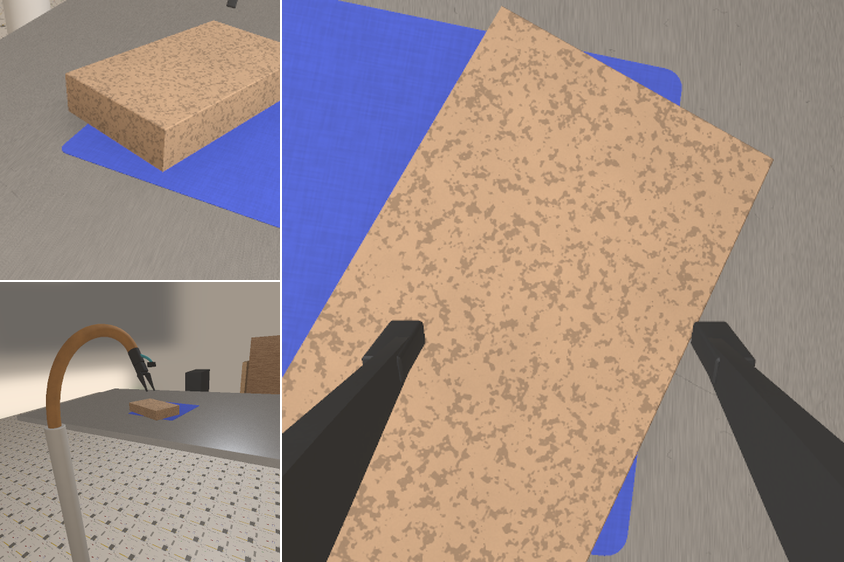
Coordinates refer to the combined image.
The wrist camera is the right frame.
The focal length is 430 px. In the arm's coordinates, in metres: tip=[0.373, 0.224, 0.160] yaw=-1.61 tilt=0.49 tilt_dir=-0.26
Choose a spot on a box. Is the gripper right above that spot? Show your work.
Box: pixel (525, 303)
Spot straight below the gripper: (538, 327)
Gap right in the picture ≈ -0.005 m
Gap up in the picture ≈ 0.010 m
Picture right, in the arm's axes = (cos(yaw), sin(yaw)) = (cos(-1.61), sin(-1.61)) = (-0.039, -0.999)
Picture up, in the arm's axes = (-sin(yaw), cos(yaw)) = (0.999, -0.039)
Move = gap right × picture right + gap up × picture up = -0.005 × (-0.039, -0.999) + 0.010 × (0.999, -0.039) = (0.010, 0.005) m
Goal = tip + move = (0.373, 0.224) + (0.010, 0.005) = (0.383, 0.229) m
Length of the move = √(0.010² + 0.005²) = 0.011 m
Lined up (within 0.02 m)? 0.011 < 0.02, so yes
